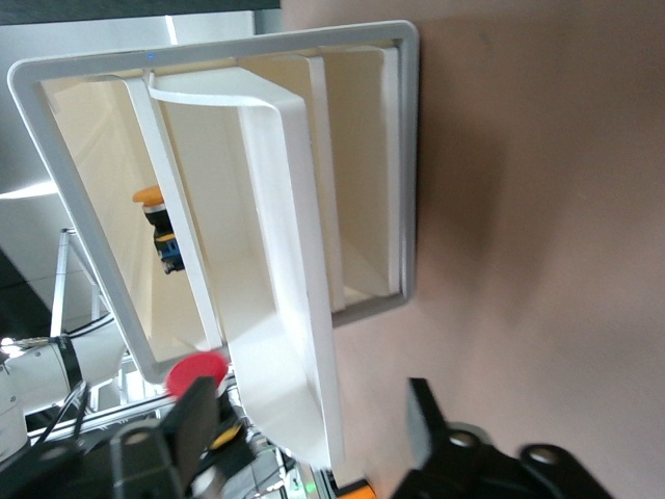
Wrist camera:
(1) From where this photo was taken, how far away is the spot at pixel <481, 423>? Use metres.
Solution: 0.379m
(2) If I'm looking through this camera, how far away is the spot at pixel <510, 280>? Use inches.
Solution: 11.6in
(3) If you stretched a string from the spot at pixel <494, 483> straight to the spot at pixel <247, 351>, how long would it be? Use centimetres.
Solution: 34.2cm
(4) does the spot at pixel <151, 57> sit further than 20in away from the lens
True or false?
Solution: false
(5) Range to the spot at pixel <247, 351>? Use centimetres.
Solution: 41.5cm
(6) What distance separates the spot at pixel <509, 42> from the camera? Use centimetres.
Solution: 24.6cm
